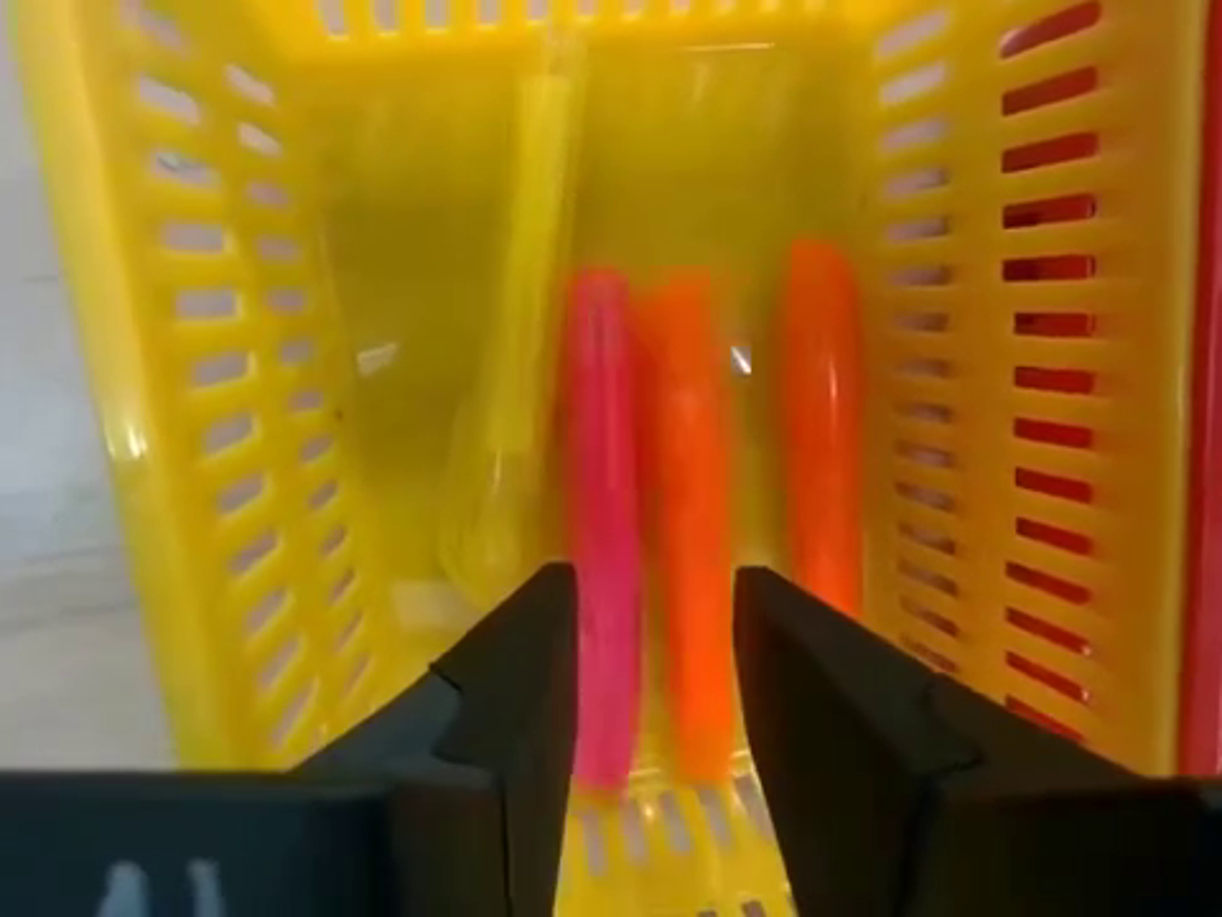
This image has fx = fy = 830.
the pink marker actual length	83 mm
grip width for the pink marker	11 mm
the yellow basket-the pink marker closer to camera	The yellow basket
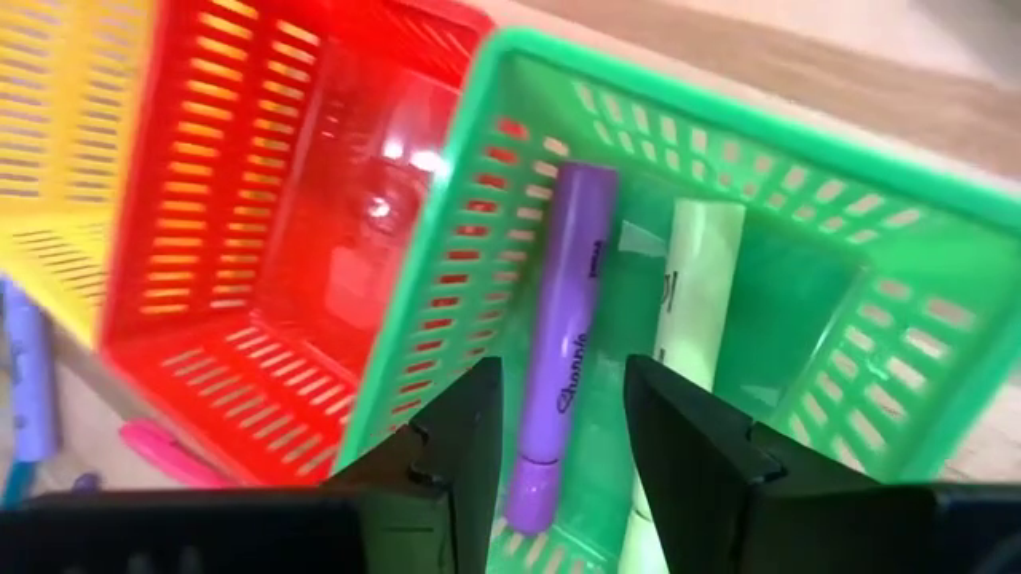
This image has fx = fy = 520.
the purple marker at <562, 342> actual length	118 mm
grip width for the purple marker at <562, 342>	15 mm
